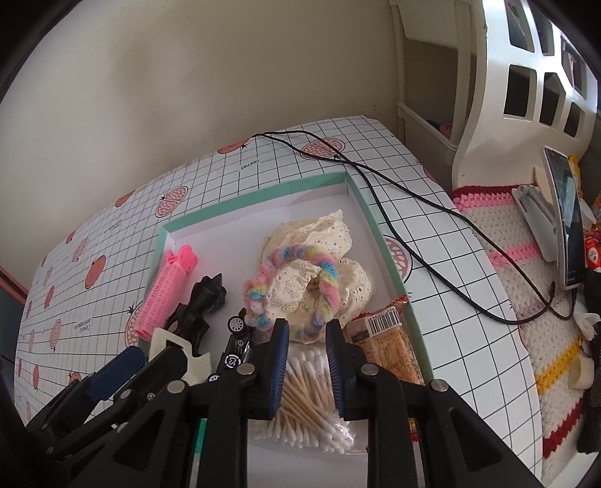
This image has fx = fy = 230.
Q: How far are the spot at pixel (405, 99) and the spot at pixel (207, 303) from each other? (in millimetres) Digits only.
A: 508
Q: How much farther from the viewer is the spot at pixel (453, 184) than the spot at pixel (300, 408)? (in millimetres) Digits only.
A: 103
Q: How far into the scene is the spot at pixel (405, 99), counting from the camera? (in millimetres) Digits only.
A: 356
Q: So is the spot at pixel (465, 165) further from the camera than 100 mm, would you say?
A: yes
